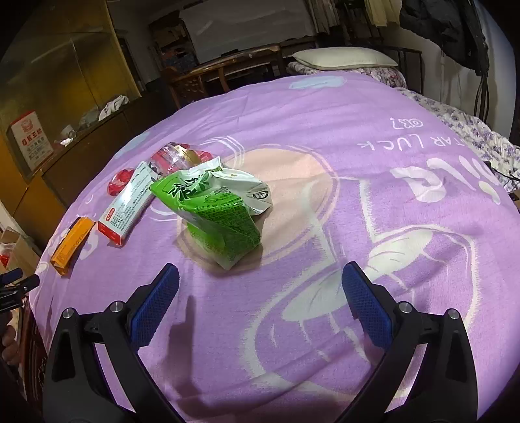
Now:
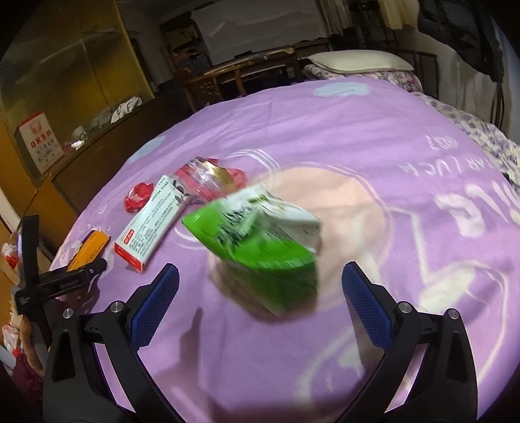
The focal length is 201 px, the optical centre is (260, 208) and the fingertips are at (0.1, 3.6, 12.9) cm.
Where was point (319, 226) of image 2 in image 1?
[269, 192]
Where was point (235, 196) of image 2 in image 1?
[195, 167]
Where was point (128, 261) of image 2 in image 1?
[109, 237]
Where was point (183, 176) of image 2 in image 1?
[157, 159]
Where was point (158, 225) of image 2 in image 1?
[136, 202]
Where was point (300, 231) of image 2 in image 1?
[249, 195]
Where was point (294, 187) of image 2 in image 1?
[254, 164]
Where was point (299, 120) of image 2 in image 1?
[269, 110]
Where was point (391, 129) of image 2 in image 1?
[356, 114]
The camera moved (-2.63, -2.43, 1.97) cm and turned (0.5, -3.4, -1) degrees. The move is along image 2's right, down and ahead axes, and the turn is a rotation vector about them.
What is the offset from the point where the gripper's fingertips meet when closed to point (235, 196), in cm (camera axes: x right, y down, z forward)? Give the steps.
Match in image 1: (195, 167)
Lens distortion: small
With the camera's turn undone = (195, 167) rotated by (-0.5, 3.4, 1) degrees = (209, 169)
Parallax in y = 169 - 196 = -27 px
Pixels from centre = 169 - 208 = -39 px
Depth = (focal length · move down - pixels from centre · move ahead) / parallax = (201 · (-2.43) - (-39) · 1.97) / (-27) = (-488.43 - (-76.83)) / (-27) = -411.6 / (-27) = 15.2 cm
Right of the camera = (x - centre x) · depth / focal length = (235 - 260) · 15.2 / 201 = -1.9 cm
Down from the camera = (y - centre y) · depth / focal length = (196 - 208) · 15.2 / 201 = -0.9 cm
Offset = (right, down, depth) - fingertips = (-1.9, -0.9, 15.2) - (0.1, 3.6, 12.9) = (-2.0, -4.5, 2.3) cm
Between the fingers? no
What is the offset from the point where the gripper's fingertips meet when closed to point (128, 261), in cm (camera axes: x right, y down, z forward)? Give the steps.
Match in image 1: (109, 237)
Lens distortion: too large to triangulate
Depth ≈ 17.1 cm
Right of the camera ≈ -13.9 cm
Down from the camera ≈ 5.6 cm
Offset = (right, down, depth) - fingertips = (-13.9, 5.6, 17.1) - (0.1, 3.6, 12.9) = (-14.0, 2.0, 4.2) cm
Between the fingers? no
